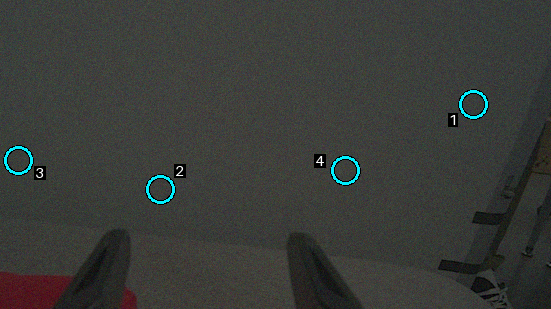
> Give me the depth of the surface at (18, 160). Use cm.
63.0 cm
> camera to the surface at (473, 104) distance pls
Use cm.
63.8 cm
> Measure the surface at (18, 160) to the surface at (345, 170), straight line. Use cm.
56.0 cm
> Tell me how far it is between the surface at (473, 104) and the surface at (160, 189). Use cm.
48.7 cm
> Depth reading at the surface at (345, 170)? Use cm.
65.8 cm
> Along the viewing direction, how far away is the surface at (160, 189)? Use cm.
65.2 cm
